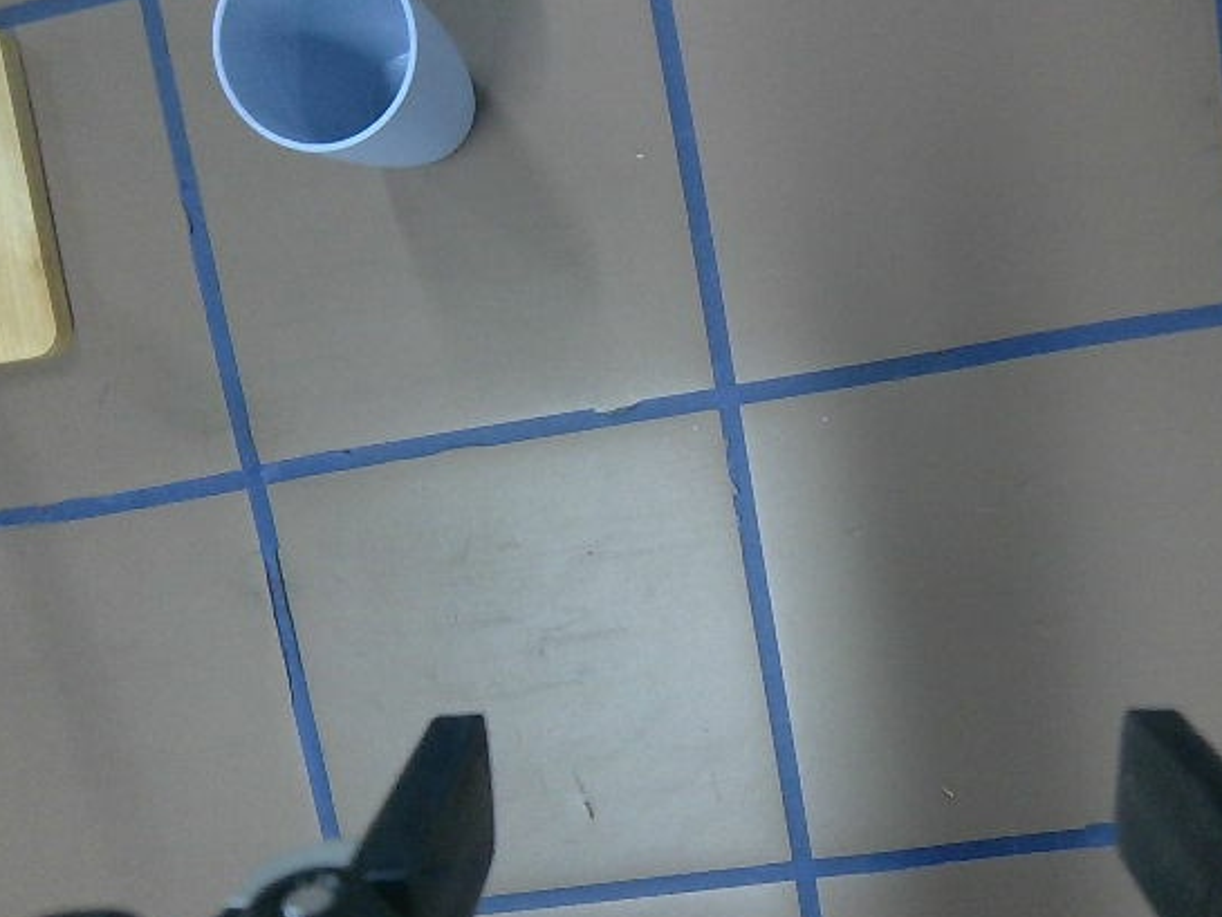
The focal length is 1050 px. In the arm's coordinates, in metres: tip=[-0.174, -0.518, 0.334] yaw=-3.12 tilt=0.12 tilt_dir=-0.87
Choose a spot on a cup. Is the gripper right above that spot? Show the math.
Cup: pixel (337, 63)
Going straight down, the gripper lands at: (823, 480)
Error right in the image ~ -0.214 m
Error up in the image ~ 0.190 m
Image right, in the arm's axes = (cos(yaw), sin(yaw)) = (cos(-3.12), sin(-3.12)) = (-1.000, -0.022)
Image up, in the arm's axes = (-sin(yaw), cos(yaw)) = (0.022, -1.000)
Move = error right * image right + error up * image up = -0.214 * (-1.000, -0.022) + 0.190 * (0.022, -1.000) = (0.218, -0.185) m
Target = tip + move = (-0.174, -0.518) + (0.218, -0.185) = (0.044, -0.703) m
Distance to move = sqrt(0.218**2 + (-0.185)**2) = 0.286 m
Lined up (within 0.02 m)? 0.286 >= 0.02, so no
